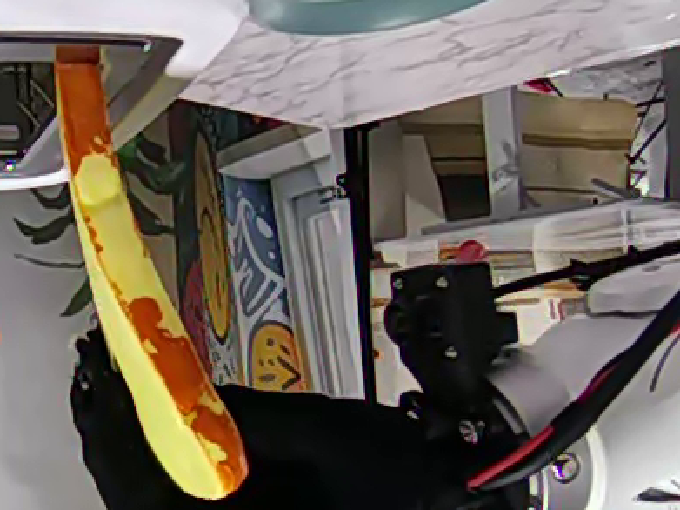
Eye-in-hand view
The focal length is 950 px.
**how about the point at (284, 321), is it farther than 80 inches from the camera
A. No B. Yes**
A

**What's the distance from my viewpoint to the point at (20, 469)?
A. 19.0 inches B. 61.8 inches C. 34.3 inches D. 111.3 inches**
C

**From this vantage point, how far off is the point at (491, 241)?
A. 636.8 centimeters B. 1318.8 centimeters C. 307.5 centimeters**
C

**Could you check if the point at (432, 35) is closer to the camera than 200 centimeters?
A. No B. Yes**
B

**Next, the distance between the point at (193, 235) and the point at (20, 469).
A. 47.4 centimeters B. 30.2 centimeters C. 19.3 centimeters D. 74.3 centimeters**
A

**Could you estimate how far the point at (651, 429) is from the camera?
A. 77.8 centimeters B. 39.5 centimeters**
B

